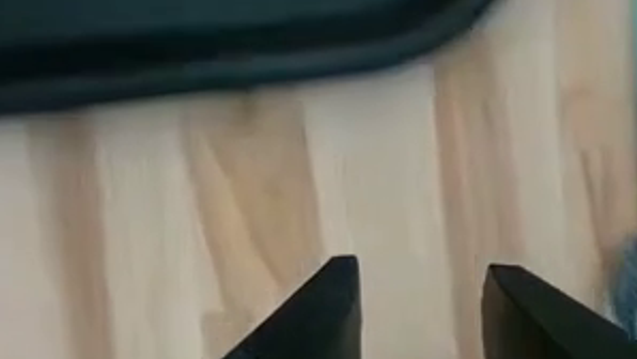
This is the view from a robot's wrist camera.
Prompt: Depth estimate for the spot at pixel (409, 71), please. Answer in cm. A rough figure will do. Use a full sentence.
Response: Looking through the camera, the spot at pixel (409, 71) is about 24 centimeters away.

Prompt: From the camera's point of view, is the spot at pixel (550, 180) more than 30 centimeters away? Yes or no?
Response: No

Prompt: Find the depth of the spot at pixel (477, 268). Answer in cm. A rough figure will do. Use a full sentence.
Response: The spot at pixel (477, 268) lies at roughly 25 centimeters from the camera.

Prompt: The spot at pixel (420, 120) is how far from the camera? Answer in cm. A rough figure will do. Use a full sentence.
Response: The z-distance from the camera to the spot at pixel (420, 120) is 24 centimeters.

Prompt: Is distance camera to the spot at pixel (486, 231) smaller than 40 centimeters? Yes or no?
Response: Yes

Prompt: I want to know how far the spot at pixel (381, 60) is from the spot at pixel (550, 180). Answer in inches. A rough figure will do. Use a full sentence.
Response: The Euclidean distance from the spot at pixel (381, 60) to the spot at pixel (550, 180) measures 3 inches.

